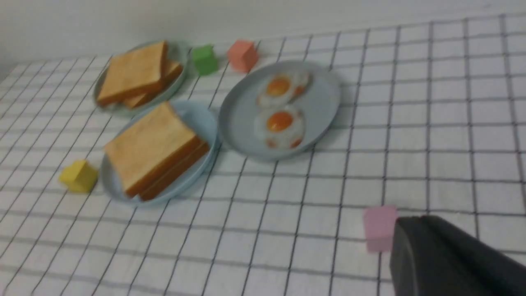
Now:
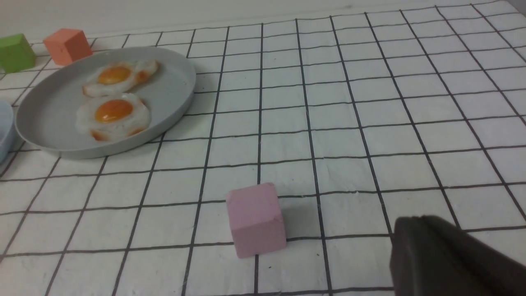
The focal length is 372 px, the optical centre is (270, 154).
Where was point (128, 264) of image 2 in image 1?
[297, 245]
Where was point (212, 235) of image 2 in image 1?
[350, 232]
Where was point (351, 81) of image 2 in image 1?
[471, 101]
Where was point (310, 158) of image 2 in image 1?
[425, 178]
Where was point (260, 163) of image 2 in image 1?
[385, 178]
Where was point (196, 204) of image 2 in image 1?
[338, 207]
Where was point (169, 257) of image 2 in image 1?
[323, 244]
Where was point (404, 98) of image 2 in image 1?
[516, 125]
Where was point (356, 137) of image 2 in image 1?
[465, 161]
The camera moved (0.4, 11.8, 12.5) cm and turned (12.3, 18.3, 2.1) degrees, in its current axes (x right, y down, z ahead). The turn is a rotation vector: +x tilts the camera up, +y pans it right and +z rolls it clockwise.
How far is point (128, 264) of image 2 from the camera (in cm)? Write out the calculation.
Match in image 1: (297, 245)
Lens distortion: small
Corrected for the turn = (297, 245) rotated by (-12.3, -18.3, -2.1) degrees = (178, 342)
Disparity in y = 342 - 264 = 78 px
Pixels from centre = 342 - 154 = 188 px
Depth = (focal length * move down - pixels from centre * move ahead) / disparity = (372 * 11.8 - 188 * 12.5) / 78 = (4389.6 - 2350) / 78 = 2039.6 / 78 = 26.1 cm
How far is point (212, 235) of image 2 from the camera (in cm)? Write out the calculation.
Match in image 1: (350, 232)
Lens distortion: small
Corrected for the turn = (350, 232) rotated by (-12.3, -18.3, -2.1) degrees = (235, 318)
Disparity in y = 318 - 235 = 83 px
Pixels from centre = 318 - 154 = 164 px
Depth = (focal length * move down - pixels from centre * move ahead) / disparity = (372 * 11.8 - 164 * 12.5) / 83 = (4389.6 - 2050) / 83 = 2339.6 / 83 = 28.2 cm
